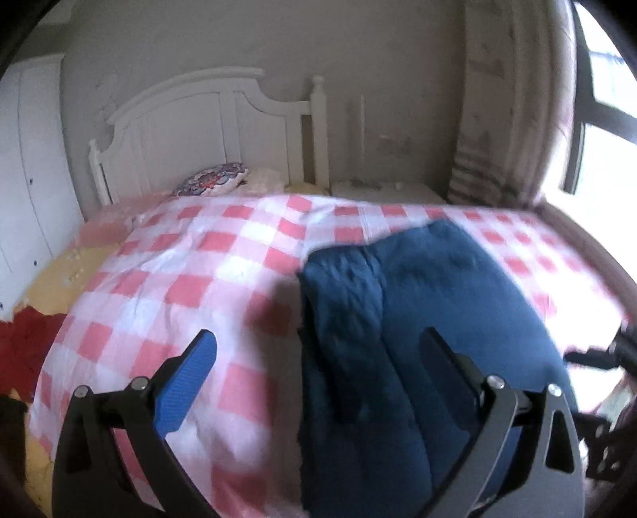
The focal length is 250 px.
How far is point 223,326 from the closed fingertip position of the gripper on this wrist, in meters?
0.175

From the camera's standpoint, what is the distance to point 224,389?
0.206 m

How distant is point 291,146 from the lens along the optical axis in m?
1.096

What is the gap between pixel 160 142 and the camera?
1.031m

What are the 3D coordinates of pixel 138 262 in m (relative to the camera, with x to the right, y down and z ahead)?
(-0.300, -0.003, 0.335)

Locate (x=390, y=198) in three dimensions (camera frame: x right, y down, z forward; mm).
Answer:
(329, -293, 1033)

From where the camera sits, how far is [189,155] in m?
1.088

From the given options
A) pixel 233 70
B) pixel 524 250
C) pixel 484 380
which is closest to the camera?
pixel 484 380

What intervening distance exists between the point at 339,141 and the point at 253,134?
422 millimetres

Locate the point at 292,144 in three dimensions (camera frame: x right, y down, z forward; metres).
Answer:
(-0.117, -0.580, 1.094)

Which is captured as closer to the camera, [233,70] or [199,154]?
[233,70]

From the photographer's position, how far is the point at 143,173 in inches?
44.22

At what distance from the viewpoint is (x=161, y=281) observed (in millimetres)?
297

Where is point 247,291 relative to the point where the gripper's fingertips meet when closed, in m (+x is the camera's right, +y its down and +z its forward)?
(-0.092, 0.001, 0.188)

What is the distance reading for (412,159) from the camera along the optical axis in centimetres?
114.9

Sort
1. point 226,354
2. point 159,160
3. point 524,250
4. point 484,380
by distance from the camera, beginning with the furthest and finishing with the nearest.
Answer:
point 159,160 → point 524,250 → point 226,354 → point 484,380

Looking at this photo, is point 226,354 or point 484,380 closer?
point 484,380

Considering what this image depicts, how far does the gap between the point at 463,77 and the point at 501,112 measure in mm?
383

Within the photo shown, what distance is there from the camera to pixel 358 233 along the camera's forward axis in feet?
1.569

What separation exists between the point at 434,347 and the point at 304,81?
1229 millimetres

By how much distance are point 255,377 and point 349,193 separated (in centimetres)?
99.0

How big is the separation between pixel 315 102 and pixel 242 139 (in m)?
0.396

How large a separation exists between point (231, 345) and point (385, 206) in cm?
48.4

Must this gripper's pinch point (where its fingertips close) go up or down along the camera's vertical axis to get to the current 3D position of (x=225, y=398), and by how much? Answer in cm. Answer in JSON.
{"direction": "down", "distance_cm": 9.4}

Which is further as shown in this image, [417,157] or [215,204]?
[417,157]

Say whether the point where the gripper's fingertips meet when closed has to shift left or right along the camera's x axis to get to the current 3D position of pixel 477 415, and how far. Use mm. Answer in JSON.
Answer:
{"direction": "right", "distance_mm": 52}

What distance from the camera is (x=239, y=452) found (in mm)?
164
